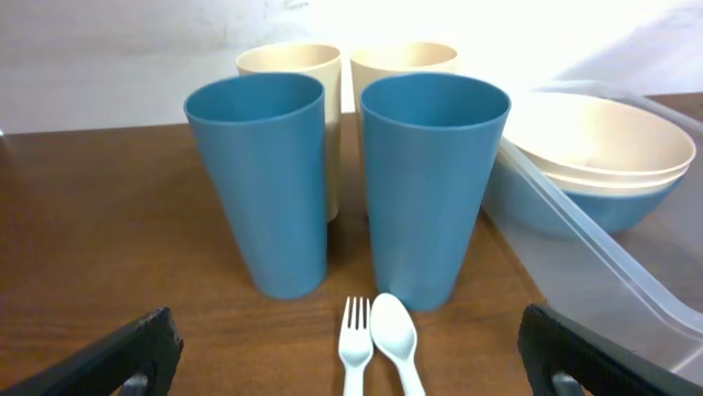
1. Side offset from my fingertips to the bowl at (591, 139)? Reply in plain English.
To be in line with the bowl at (591, 139), the fingertips should slide 271 millimeters right.
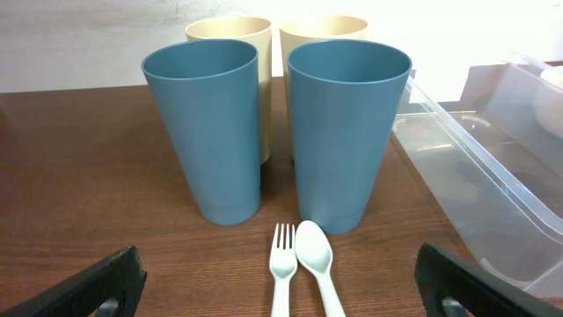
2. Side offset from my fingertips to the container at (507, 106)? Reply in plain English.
To be in line with the container, the fingertips should slide 312 millimeters right.
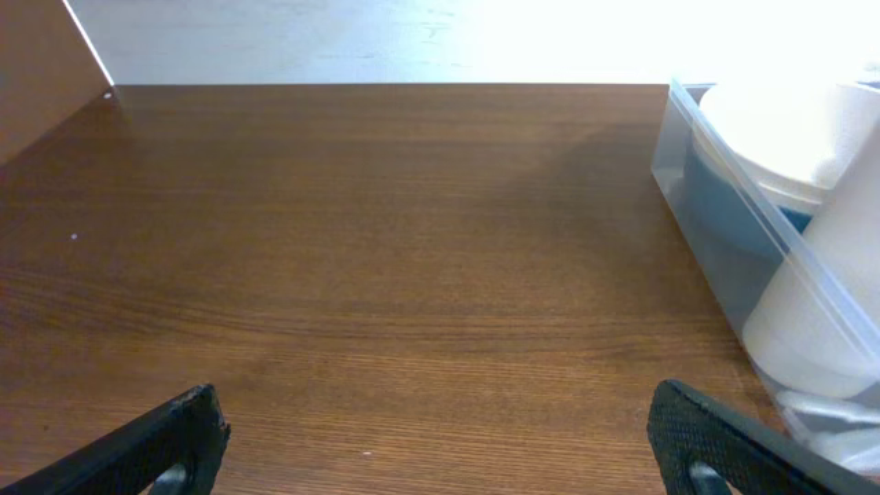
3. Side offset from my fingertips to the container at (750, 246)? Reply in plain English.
To be in line with the container, the fingertips should slide 195 millimeters right.
